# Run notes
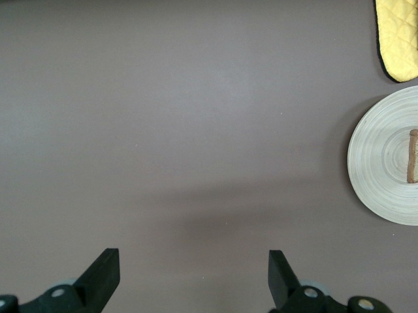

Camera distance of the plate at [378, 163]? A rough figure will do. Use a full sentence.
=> The plate at [378, 163] sits 551 mm from the camera.
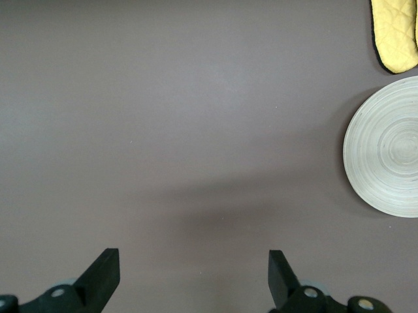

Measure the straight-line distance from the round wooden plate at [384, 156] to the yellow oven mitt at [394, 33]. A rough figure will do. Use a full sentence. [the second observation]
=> The straight-line distance between the round wooden plate at [384, 156] and the yellow oven mitt at [394, 33] is 258 mm.
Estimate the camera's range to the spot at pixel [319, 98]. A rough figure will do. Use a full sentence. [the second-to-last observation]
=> The spot at pixel [319, 98] appears at a camera distance of 550 mm.
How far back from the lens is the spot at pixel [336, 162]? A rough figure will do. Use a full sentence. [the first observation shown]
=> From where the picture was taken, the spot at pixel [336, 162] is about 564 mm away.
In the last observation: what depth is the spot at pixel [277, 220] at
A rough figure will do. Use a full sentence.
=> The estimated depth of the spot at pixel [277, 220] from the camera is 584 mm.
